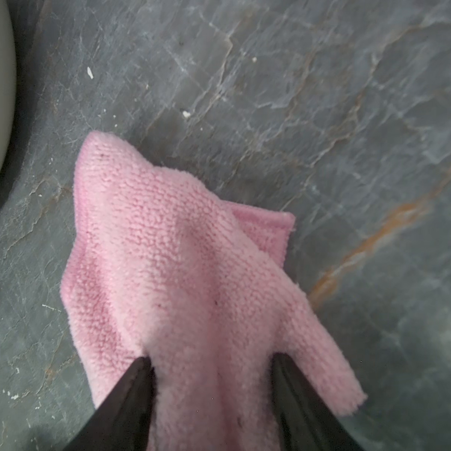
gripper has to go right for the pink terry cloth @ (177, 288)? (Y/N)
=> N
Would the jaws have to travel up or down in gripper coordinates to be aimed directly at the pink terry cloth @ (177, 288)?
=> For pointing at the pink terry cloth @ (177, 288), the required vertical shift in the gripper frame is up.
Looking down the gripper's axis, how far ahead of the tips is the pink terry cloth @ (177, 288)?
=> The fingertips would come level with the pink terry cloth @ (177, 288) after a forward move of 6 mm.
